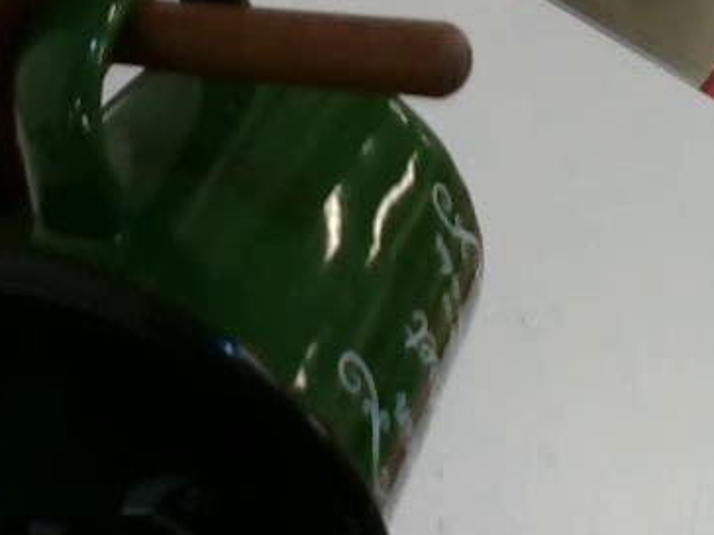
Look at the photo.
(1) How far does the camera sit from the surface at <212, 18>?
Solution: 0.153 metres
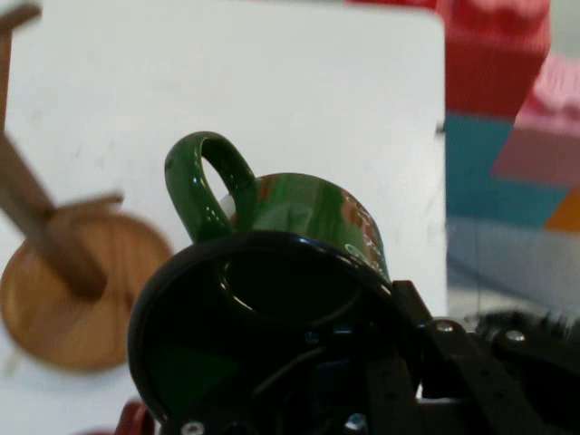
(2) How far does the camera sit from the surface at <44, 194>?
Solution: 0.353 metres
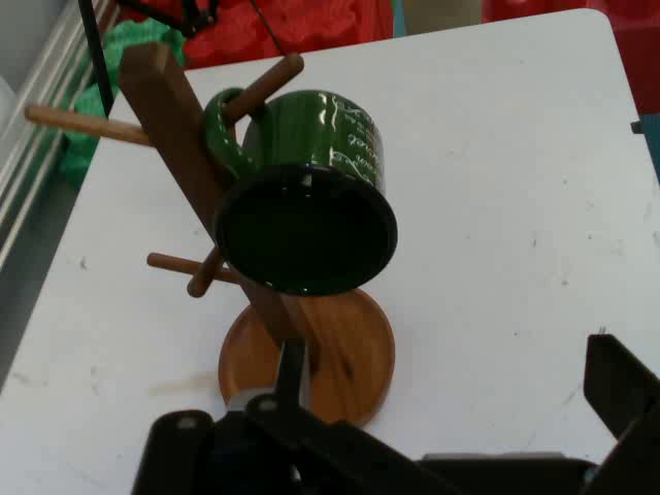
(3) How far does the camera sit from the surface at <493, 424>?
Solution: 0.458 metres
